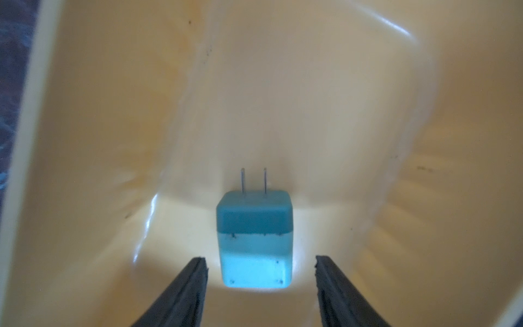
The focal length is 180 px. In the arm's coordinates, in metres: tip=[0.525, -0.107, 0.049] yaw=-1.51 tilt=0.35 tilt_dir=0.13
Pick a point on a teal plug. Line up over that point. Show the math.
Teal plug: at (255, 226)
Spot straight below the gripper: (260, 263)
Offset right in the picture ≈ -0.003 m
Offset up in the picture ≈ 0.019 m
Picture right, in the arm's axes = (cos(yaw), sin(yaw)) = (cos(-1.51), sin(-1.51)) = (0.061, -0.998)
Picture up, in the arm's axes = (-sin(yaw), cos(yaw)) = (0.998, 0.061)
Move = offset right × picture right + offset up × picture up = -0.003 × (0.061, -0.998) + 0.019 × (0.998, 0.061) = (0.019, 0.004) m
Goal = tip + move = (0.525, -0.107) + (0.019, 0.004) = (0.544, -0.103) m
Length of the move = √(0.019² + 0.004²) = 0.019 m
Lined up to begin with (within 0.02 m)? 0.019 < 0.02, so yes
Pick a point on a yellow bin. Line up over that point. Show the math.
Yellow bin: at (282, 85)
Spot straight below the gripper: (260, 263)
Offset right in the picture ≈ 0.013 m
Offset up in the picture ≈ 0.090 m
Picture right, in the arm's axes = (cos(yaw), sin(yaw)) = (cos(-1.51), sin(-1.51)) = (0.061, -0.998)
Picture up, in the arm's axes = (-sin(yaw), cos(yaw)) = (0.998, 0.061)
Move = offset right × picture right + offset up × picture up = 0.013 × (0.061, -0.998) + 0.090 × (0.998, 0.061) = (0.091, -0.007) m
Goal = tip + move = (0.525, -0.107) + (0.091, -0.007) = (0.616, -0.114) m
Length of the move = √(0.091² + (-0.007)²) = 0.091 m
Lined up to begin with (within 0.02 m)? 0.091 ≥ 0.02, so no
